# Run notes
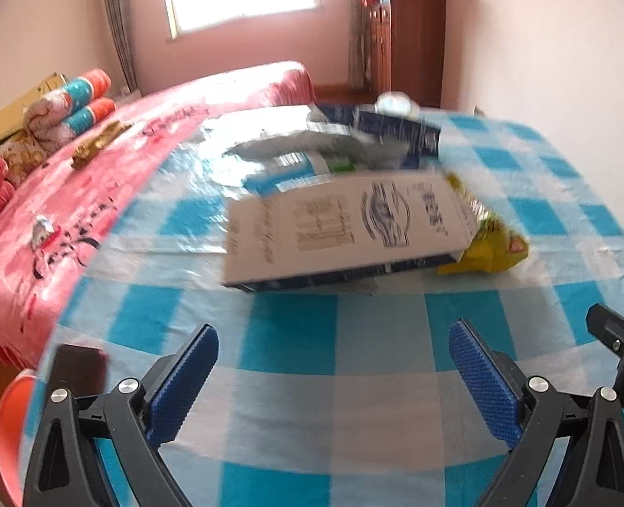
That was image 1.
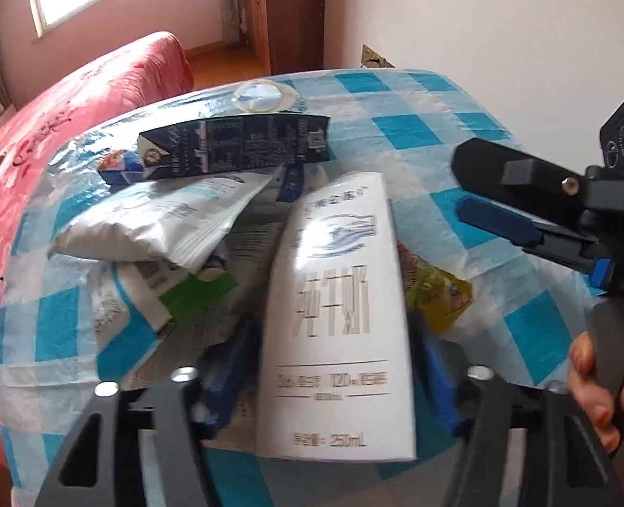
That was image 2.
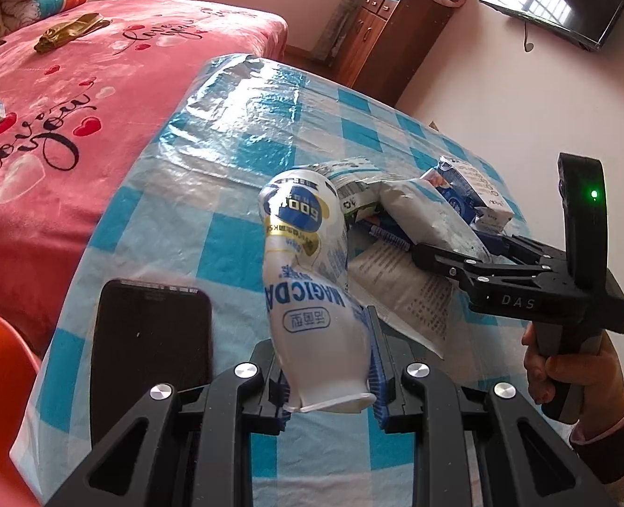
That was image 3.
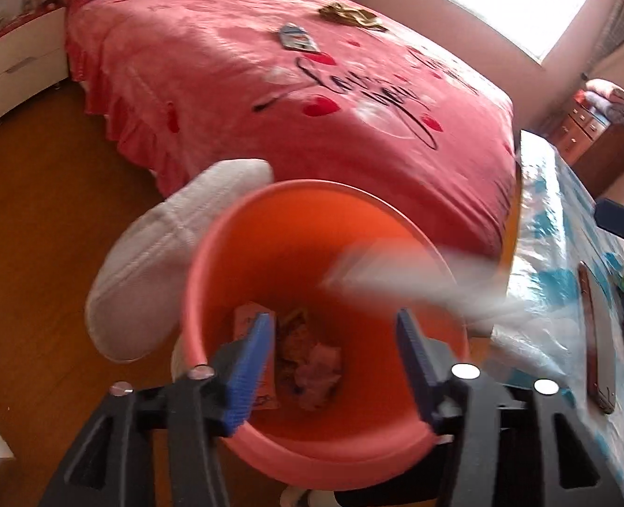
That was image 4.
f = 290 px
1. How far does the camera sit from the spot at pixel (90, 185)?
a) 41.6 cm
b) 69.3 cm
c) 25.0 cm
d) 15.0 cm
b)
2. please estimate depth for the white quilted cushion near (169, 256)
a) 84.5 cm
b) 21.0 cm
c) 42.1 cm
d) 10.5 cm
b)
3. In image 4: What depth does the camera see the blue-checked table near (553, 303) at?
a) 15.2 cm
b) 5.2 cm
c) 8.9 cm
a)
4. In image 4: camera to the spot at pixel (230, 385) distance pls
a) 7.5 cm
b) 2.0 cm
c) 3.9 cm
a)
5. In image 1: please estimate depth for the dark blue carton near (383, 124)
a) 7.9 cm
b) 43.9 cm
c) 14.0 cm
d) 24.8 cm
d)
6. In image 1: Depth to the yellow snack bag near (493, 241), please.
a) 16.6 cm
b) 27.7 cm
a)
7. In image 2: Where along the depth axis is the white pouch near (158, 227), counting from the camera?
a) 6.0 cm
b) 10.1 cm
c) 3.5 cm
b)
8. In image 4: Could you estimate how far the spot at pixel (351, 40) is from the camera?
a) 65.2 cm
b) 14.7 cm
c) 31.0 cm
a)
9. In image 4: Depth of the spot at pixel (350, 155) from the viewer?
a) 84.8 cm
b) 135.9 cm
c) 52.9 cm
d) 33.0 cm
d)
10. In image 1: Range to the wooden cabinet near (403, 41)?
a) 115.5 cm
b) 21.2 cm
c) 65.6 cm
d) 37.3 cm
a)
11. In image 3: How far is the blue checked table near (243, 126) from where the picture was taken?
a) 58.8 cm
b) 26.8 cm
b)
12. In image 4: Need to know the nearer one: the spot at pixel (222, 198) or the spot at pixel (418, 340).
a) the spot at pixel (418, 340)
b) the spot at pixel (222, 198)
a)
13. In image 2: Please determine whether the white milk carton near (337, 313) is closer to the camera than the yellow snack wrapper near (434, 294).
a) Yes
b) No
a)
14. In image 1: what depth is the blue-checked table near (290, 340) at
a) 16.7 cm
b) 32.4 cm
a)
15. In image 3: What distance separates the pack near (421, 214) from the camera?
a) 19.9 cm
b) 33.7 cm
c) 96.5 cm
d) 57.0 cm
a)
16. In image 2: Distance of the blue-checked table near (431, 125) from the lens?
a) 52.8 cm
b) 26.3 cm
b)
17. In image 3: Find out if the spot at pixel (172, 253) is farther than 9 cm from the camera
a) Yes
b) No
a)
